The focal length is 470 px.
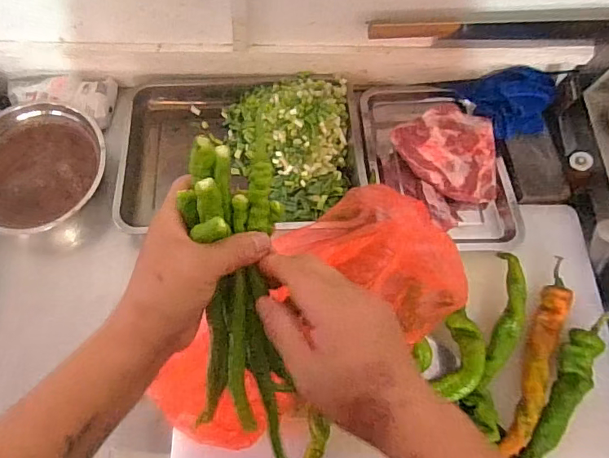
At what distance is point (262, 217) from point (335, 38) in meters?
0.47

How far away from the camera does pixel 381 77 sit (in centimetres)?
82.6

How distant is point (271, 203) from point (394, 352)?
137 mm

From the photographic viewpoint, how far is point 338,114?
77.3 centimetres

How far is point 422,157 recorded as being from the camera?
2.411 ft

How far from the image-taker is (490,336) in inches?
28.62

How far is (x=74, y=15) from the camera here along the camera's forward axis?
63.7 cm

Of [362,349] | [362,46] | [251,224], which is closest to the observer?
[362,349]

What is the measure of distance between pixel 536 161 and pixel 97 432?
73.8cm

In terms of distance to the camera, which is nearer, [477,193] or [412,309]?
[412,309]

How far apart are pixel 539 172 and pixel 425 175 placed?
0.18 meters

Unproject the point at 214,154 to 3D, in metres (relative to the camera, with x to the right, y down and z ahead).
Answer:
(-0.070, -0.058, 0.350)

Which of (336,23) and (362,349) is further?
(336,23)

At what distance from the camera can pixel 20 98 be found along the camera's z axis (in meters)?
0.73

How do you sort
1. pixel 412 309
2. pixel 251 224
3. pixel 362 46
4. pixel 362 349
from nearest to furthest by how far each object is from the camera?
pixel 362 349, pixel 251 224, pixel 412 309, pixel 362 46

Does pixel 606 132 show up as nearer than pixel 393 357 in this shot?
No

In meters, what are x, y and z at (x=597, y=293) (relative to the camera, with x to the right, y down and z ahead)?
(0.414, 0.084, 0.763)

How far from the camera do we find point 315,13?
0.67 meters

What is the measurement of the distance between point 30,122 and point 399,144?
2.011ft

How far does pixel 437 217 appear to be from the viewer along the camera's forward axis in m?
0.74

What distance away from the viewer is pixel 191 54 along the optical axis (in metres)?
0.74

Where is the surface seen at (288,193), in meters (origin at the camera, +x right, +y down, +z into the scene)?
(-0.030, -0.061, 0.748)

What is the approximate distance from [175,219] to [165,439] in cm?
45.5
